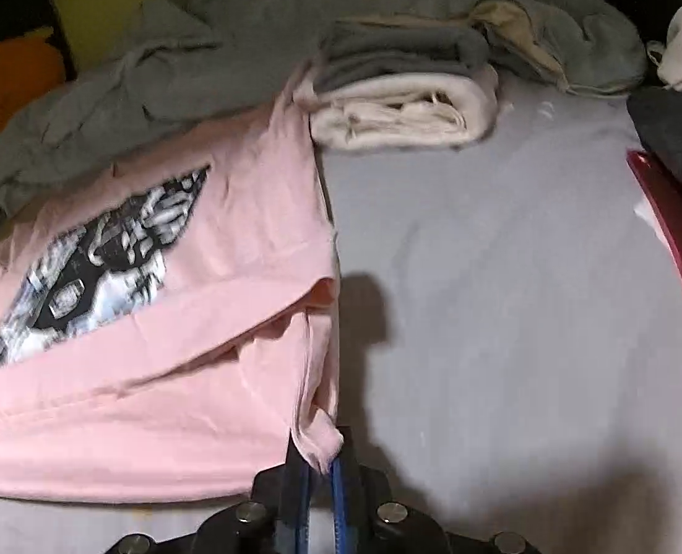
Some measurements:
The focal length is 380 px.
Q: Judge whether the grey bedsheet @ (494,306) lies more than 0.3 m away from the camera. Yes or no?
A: No.
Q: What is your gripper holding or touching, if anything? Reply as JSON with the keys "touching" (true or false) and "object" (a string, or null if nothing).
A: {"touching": true, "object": "pink garment"}
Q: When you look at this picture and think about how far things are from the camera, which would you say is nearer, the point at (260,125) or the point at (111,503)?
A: That's the point at (111,503).
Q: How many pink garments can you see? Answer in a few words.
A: One pink garment
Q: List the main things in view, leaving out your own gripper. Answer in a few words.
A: Pink printed garment, stack of folded cloths, crumpled grey bedding, pale grey sheet, red object, orange object
